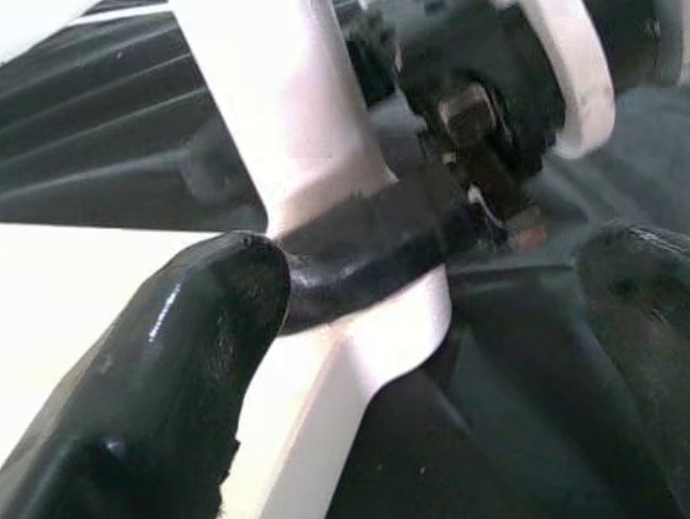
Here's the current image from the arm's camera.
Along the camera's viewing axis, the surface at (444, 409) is 188 mm out.
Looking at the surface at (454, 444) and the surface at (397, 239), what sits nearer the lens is the surface at (397, 239).
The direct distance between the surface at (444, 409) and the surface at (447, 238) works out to 74 mm.
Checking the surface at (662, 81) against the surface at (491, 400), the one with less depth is the surface at (662, 81).
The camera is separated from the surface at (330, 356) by 175 mm.
